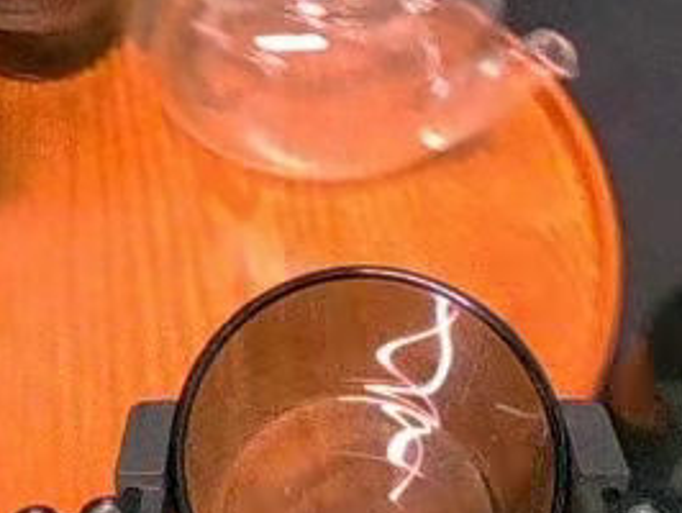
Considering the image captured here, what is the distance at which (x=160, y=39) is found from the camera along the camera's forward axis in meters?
0.37

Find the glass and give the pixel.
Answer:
(367, 452)

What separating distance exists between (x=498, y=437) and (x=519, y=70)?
165mm

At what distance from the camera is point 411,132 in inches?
14.19

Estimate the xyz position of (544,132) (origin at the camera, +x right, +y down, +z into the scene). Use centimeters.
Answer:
(8.3, -5.1, 41.2)

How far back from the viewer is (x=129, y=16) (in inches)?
17.13

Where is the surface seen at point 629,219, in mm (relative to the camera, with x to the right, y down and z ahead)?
(111, -15, 393)

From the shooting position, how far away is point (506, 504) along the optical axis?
198 millimetres

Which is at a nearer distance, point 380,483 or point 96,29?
point 380,483

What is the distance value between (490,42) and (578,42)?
0.11 meters

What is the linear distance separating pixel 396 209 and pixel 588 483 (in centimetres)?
22.0

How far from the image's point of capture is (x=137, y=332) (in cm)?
34.1

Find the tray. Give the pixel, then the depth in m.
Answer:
[19, 375], 0.327 m

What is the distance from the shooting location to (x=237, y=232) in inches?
14.60

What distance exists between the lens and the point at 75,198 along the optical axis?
375 millimetres

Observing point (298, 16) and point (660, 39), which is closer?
point (298, 16)

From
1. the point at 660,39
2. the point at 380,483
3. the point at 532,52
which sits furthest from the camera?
the point at 660,39

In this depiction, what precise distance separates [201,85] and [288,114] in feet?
0.11

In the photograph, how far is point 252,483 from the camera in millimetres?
209
